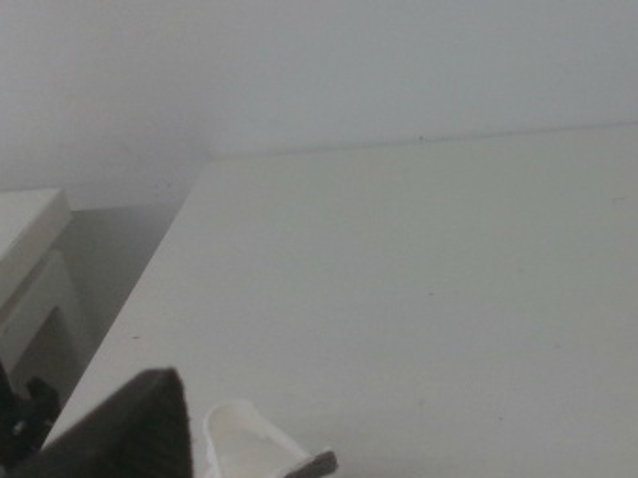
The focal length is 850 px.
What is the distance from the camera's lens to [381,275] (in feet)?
1.634

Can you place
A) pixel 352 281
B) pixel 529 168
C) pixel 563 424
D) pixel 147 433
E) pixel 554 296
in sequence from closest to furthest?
pixel 147 433 < pixel 563 424 < pixel 554 296 < pixel 352 281 < pixel 529 168

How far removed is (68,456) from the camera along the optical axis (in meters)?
0.095

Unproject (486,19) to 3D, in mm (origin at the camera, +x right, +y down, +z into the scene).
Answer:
(121, -159, 604)

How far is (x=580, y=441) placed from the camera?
349 mm

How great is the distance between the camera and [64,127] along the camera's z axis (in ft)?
2.298

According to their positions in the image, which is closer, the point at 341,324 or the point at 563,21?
the point at 341,324

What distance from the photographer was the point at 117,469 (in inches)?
3.82

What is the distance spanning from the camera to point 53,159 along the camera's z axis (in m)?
0.716

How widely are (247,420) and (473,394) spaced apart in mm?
122

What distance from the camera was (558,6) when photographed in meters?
0.591

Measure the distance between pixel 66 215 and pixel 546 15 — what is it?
40.3 centimetres

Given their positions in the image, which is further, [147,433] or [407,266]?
[407,266]

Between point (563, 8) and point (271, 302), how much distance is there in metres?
0.301

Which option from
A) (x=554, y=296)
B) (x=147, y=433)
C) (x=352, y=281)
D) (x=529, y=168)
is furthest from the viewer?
(x=529, y=168)

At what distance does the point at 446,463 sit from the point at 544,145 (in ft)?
1.100

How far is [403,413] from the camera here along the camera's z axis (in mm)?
387

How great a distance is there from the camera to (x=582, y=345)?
404 millimetres

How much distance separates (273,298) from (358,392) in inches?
4.28

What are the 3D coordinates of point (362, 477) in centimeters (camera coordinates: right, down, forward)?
(1.8, 9.9, 36.0)

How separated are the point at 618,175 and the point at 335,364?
25.4 cm

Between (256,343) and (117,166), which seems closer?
(256,343)

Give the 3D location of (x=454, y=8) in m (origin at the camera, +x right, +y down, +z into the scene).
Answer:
(0.097, -0.167, 0.603)
